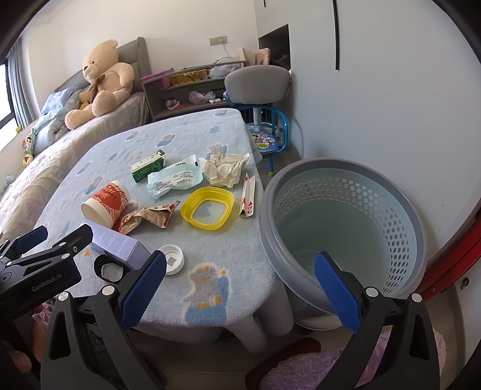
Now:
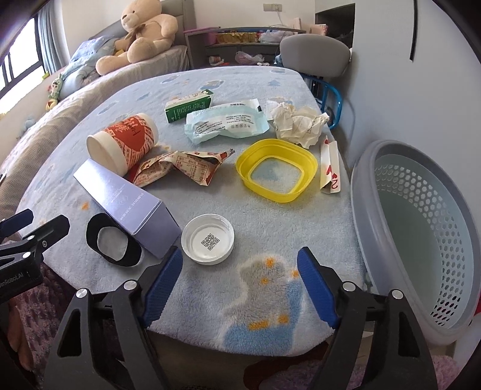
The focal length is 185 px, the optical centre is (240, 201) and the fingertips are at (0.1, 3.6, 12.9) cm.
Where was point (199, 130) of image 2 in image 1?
[157, 188]
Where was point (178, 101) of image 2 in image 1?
[140, 164]
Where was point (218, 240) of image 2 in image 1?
[175, 259]
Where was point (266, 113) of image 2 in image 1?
[200, 167]
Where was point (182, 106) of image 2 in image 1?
[143, 169]
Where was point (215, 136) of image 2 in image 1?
[168, 191]
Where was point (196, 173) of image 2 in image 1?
[157, 220]
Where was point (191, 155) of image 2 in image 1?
[152, 210]
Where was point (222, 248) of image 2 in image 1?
[177, 263]
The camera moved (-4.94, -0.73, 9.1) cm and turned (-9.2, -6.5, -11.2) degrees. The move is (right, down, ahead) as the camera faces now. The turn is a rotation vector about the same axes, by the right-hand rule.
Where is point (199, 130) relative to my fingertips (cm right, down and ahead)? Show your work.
Same point in image 1: (157, 188)
Lens distortion: too large to triangulate
Depth ≈ 21.6 cm
Right of the camera ≈ -5.2 cm
Down from the camera ≈ -8.9 cm
Offset = (right, down, depth) - fingertips = (-5.2, -8.9, 21.6) - (0.1, 3.6, 12.9) = (-5.3, -12.5, 8.7) cm
Would the fingertips close on that exact spot? no
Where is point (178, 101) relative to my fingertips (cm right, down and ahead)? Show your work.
Same point in image 1: (140, 164)
Lens distortion: too large to triangulate
Depth ≈ 26.4 cm
Right of the camera ≈ -10.5 cm
Down from the camera ≈ -16.7 cm
Offset = (right, down, depth) - fingertips = (-10.5, -16.7, 26.4) - (0.1, 3.6, 12.9) = (-10.6, -20.3, 13.5) cm
Would the fingertips close on that exact spot? no
